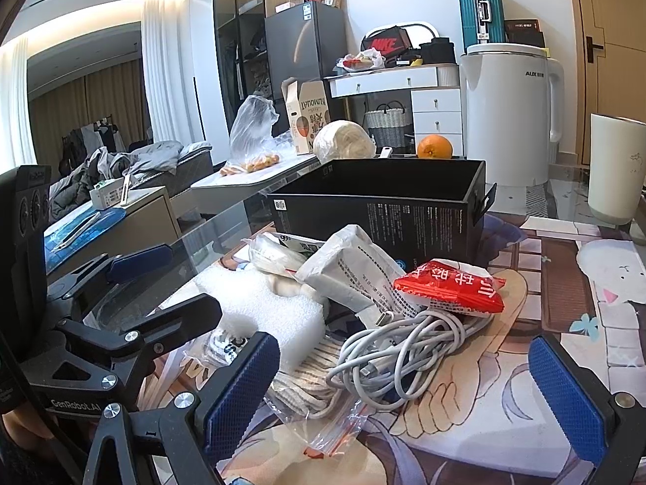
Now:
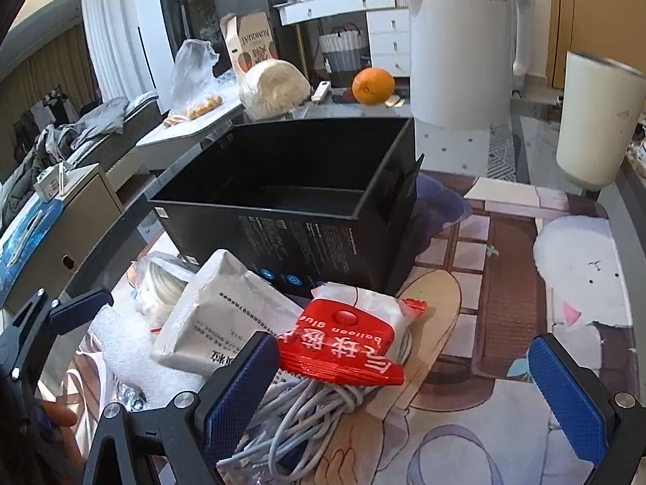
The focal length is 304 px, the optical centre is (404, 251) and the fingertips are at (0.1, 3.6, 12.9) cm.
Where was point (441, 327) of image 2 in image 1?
[515, 302]
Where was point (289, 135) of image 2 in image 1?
[385, 166]
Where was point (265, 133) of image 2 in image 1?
[362, 165]
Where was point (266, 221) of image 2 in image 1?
[393, 207]
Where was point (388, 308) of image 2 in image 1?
[483, 273]
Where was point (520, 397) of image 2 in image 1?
[582, 345]
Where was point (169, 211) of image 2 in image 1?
[289, 204]
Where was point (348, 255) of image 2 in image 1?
[454, 234]
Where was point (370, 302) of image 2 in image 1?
[470, 269]
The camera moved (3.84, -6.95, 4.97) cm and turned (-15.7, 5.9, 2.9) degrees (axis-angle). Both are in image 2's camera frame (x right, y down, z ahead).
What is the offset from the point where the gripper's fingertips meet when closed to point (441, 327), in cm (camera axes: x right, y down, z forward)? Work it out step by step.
Match in image 1: (515, 302)
Lens distortion: small
With the camera's turn undone = (515, 302) rotated by (15.7, -5.9, -2.9) degrees = (480, 213)
Parallax in y = 213 - 327 = -114 px
Pixels from centre = 213 - 251 = -38 px
Depth = (focal length * move down - pixels from centre * move ahead) / parallax = (304 * (-6.95) - (-38) * 4.97) / (-114) = (-2112.8 - (-188.86)) / (-114) = -1923.94 / (-114) = 16.9 cm
Right of the camera = (x - centre x) * depth / focal length = (441 - 404) * 16.9 / 304 = 2.1 cm
Down from the camera = (y - centre y) * depth / focal length = (327 - 251) * 16.9 / 304 = 4.2 cm
From the fingertips = (right, down, depth) - fingertips = (2.1, 4.2, 16.9) - (0.1, 3.6, 12.9) = (2.0, 0.6, 4.0) cm
Would the fingertips close on that exact spot? no
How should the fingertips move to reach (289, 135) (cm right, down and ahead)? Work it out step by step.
Match in image 1: (385, 166)
Lens distortion: too large to triangulate
Depth ≈ 23.3 cm
Right of the camera ≈ -9.9 cm
Down from the camera ≈ -9.9 cm
From the fingertips = (right, down, depth) - fingertips = (-9.9, -9.9, 23.3) - (0.1, 3.6, 12.9) = (-10.0, -13.5, 10.4) cm
Would the fingertips close on that exact spot? no
